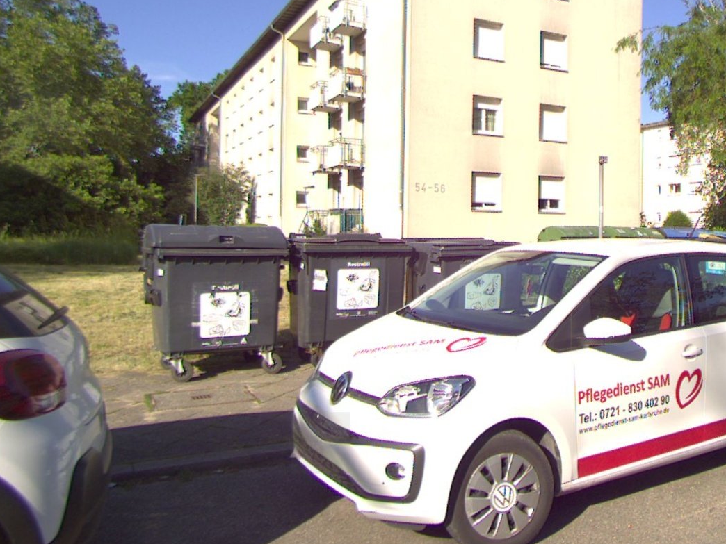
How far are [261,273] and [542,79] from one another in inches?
856

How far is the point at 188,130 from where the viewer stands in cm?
7584

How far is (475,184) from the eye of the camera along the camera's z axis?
2537 cm

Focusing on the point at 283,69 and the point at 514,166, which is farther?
the point at 283,69

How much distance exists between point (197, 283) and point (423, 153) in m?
18.4

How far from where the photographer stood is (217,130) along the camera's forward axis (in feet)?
209

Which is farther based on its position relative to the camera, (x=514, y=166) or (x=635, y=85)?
(x=635, y=85)

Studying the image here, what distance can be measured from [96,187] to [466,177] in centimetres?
1828

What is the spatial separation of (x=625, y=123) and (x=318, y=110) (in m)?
14.9

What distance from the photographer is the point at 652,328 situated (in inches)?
147

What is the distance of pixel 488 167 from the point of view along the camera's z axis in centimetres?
2549

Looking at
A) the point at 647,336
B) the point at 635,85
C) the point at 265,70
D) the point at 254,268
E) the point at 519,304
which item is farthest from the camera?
the point at 265,70

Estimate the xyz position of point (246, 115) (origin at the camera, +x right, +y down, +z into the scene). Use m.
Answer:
(-8.30, -10.99, 51.55)

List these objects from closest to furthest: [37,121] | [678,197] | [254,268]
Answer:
1. [254,268]
2. [37,121]
3. [678,197]

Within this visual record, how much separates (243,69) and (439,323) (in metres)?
51.6

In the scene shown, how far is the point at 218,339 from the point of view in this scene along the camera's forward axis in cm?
699

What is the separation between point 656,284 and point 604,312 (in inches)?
41.2

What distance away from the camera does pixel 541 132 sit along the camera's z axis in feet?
86.1

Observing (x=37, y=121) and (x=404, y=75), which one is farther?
(x=37, y=121)

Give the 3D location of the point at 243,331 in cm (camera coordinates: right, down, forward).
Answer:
(-113, 55, 701)

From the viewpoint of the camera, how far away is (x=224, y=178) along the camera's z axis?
47.7 m

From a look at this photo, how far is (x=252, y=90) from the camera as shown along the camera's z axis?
162 ft

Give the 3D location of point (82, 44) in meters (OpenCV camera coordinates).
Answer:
(-22.88, -18.21, 60.89)
